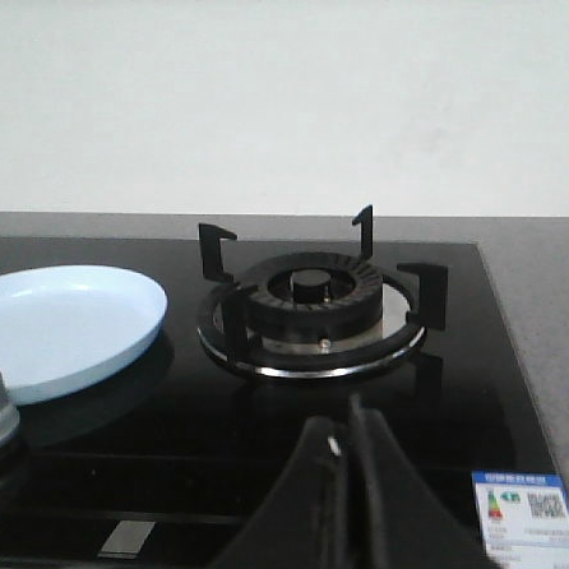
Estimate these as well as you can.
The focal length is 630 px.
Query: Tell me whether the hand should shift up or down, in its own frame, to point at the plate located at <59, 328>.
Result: It's down in the gripper's frame.
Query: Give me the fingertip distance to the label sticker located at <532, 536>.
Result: 21.4 centimeters, roughly.
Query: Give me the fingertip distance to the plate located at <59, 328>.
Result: 41.6 centimeters, roughly.
